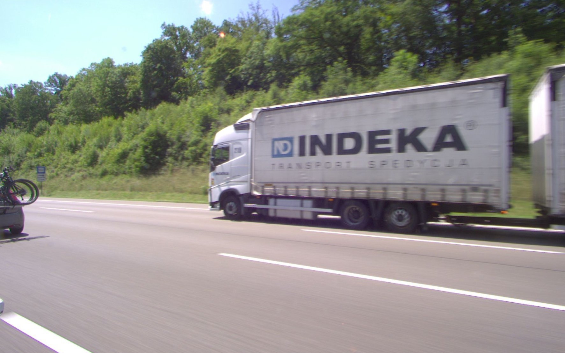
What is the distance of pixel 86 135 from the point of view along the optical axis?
4850 centimetres

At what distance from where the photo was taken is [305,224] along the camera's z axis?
10.9m

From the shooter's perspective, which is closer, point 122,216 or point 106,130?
point 122,216

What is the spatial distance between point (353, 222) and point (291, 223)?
2.29 metres

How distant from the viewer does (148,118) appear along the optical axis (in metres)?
44.2

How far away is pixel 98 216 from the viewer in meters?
13.4

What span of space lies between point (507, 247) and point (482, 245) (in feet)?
1.55

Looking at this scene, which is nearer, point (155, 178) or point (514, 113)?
point (514, 113)

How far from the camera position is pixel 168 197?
1063 inches

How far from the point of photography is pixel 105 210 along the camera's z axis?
16.7 meters

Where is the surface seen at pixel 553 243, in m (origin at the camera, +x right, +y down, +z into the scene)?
(6.59, 1.57, 7.64)

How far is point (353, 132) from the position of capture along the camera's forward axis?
31.3 ft

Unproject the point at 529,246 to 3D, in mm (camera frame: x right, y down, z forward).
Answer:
(5715, 1560, 7246)

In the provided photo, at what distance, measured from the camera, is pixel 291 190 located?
34.9ft

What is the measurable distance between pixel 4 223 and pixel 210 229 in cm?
509

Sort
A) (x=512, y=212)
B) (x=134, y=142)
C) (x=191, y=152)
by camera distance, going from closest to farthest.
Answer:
1. (x=512, y=212)
2. (x=191, y=152)
3. (x=134, y=142)

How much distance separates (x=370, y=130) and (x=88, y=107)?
3186 inches

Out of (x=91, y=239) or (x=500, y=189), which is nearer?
(x=500, y=189)

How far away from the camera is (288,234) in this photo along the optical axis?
8740 mm

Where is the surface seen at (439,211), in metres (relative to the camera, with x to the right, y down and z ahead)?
(4.54, 0.97, 9.03)

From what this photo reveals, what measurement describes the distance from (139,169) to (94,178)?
8334mm

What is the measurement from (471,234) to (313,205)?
465 cm

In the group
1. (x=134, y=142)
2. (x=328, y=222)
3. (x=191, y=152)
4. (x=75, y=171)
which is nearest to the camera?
(x=328, y=222)
